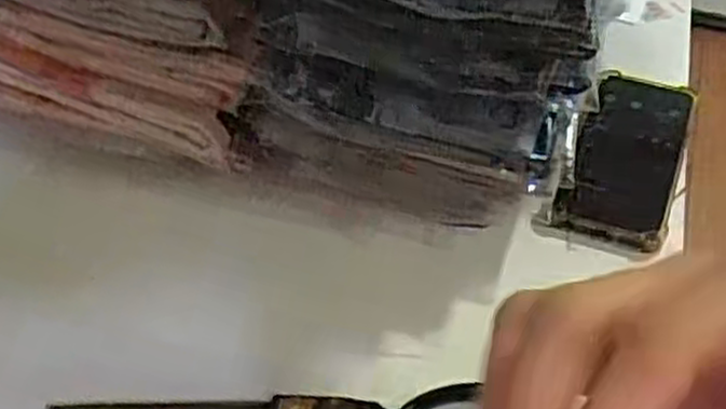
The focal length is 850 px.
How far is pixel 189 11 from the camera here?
51.2 cm

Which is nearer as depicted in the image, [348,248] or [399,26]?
[399,26]

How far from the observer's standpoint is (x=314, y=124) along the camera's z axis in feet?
1.71

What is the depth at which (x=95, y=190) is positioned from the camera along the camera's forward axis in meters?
0.58

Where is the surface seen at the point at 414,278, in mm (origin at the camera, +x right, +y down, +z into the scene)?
(32, 45, 526)

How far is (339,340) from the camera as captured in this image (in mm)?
501

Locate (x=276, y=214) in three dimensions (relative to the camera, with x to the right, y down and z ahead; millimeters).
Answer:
(-52, 5, 566)

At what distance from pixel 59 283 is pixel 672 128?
40.7cm

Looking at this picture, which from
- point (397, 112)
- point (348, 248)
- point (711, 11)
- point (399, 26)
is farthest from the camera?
point (711, 11)

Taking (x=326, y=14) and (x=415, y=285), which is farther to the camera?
(x=415, y=285)

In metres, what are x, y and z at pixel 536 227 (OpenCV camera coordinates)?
(0.110, 0.015, 0.536)

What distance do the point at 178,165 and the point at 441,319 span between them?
0.20m

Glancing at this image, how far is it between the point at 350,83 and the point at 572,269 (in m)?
0.18

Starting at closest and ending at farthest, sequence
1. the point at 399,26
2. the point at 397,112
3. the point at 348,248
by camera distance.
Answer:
the point at 399,26 < the point at 397,112 < the point at 348,248

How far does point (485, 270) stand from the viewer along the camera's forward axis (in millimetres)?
527

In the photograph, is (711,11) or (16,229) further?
(711,11)

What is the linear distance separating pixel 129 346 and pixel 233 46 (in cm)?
17.6

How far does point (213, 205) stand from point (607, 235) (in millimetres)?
252

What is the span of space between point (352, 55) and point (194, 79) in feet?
0.37

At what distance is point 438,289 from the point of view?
0.52 meters

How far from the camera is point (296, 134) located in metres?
0.53

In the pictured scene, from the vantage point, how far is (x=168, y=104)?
0.56 m

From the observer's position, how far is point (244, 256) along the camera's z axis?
55.0cm
